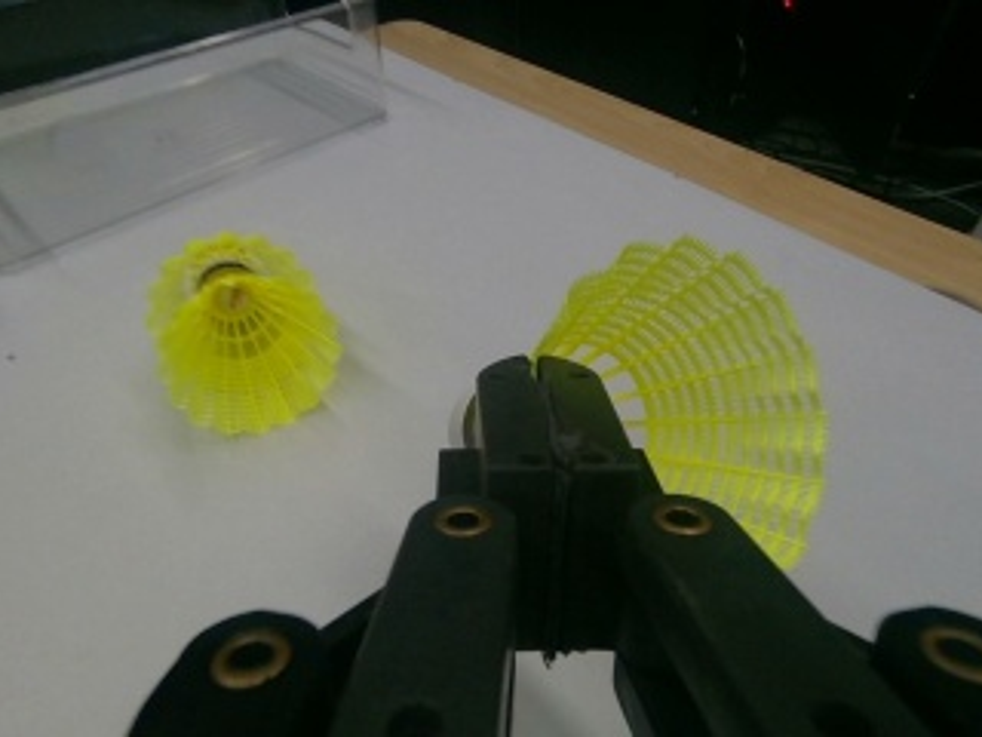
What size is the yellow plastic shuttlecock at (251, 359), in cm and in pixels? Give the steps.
Physical size: about 7.6 cm
Edge pixels: (219, 237), (269, 427)
Apparent size = sqrt((269 - 219)^2 + (427 - 237)^2) = 196 px
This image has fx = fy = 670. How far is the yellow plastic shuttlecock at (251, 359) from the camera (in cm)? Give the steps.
Distance from the camera = focal length * physical size / apparent size = 670 * 7.6 / 196 = 26.0 cm
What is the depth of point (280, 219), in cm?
36.4
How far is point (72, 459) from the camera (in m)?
0.25
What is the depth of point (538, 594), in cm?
8.3
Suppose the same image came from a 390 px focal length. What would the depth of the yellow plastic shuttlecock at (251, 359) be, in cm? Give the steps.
Distance from the camera = focal length * physical size / apparent size = 390 * 7.6 / 196 = 15.1 cm
